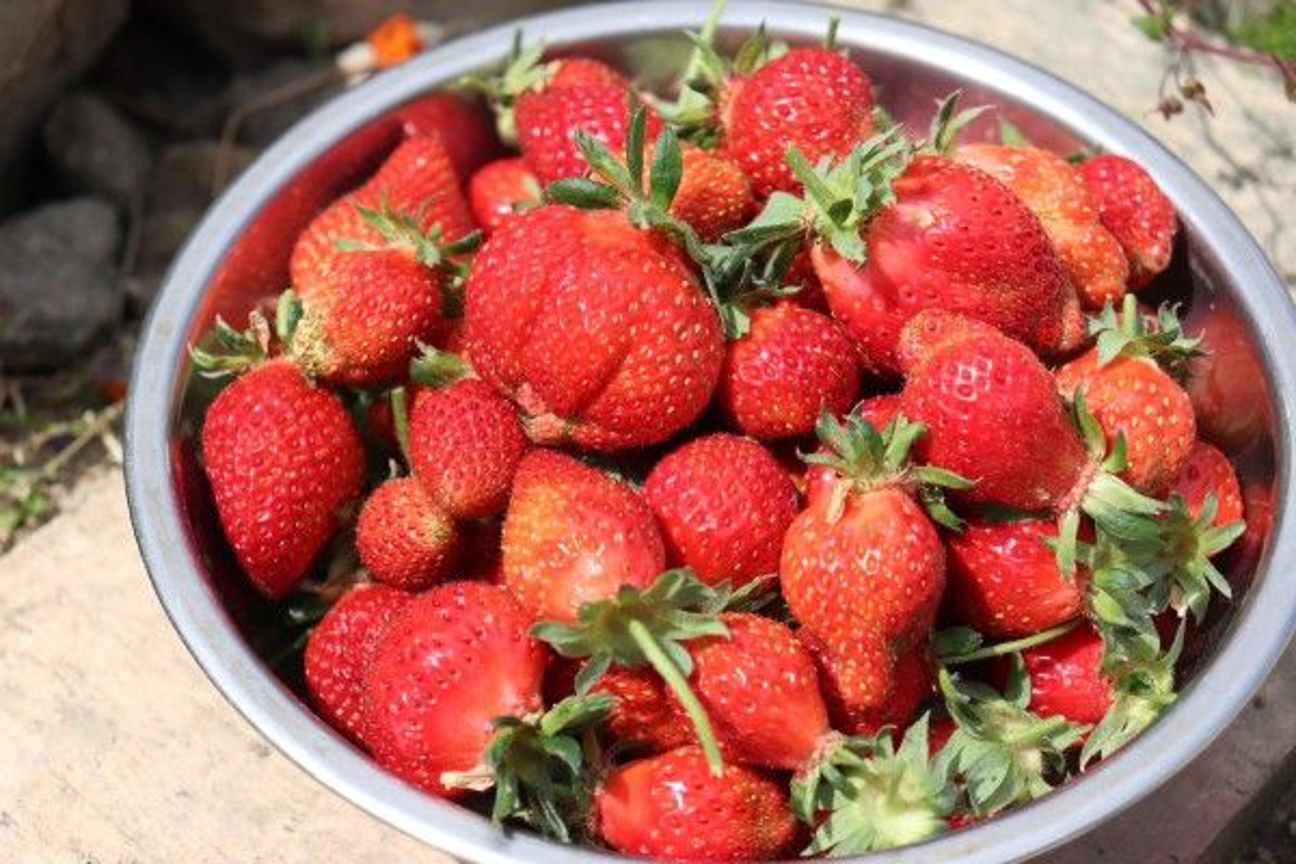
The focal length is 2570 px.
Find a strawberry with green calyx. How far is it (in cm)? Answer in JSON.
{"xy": [867, 556], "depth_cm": 41.7}
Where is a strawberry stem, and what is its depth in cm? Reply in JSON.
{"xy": [679, 692], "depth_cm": 40.4}
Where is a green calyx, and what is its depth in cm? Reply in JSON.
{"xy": [649, 638], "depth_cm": 40.9}
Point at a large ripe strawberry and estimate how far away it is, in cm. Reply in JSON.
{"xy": [927, 249], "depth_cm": 43.7}
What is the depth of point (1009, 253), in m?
0.440
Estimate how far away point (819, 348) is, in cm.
44.6
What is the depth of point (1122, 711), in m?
0.443
